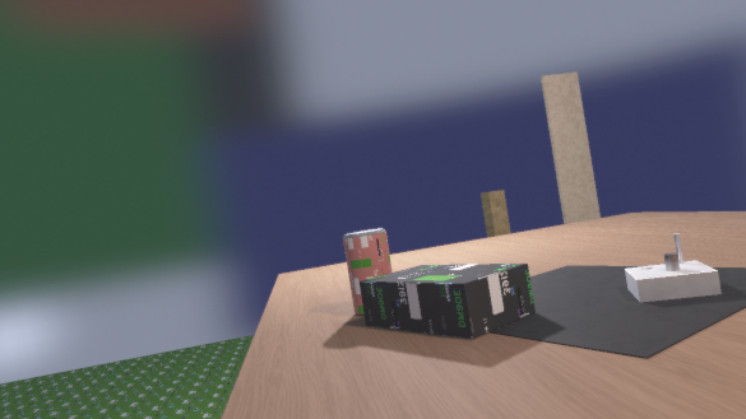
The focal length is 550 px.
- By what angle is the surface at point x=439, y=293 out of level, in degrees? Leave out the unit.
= 90
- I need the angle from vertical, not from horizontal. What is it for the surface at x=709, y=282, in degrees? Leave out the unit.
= 0
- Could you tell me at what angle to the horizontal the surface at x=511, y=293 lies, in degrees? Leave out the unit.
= 90
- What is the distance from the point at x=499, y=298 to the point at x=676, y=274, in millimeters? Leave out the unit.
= 205
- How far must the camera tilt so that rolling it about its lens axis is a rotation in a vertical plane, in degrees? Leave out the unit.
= 0
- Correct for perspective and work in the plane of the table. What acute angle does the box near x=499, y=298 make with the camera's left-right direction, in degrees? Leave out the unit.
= 53
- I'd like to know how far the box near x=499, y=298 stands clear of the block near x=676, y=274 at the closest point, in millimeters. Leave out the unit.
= 119
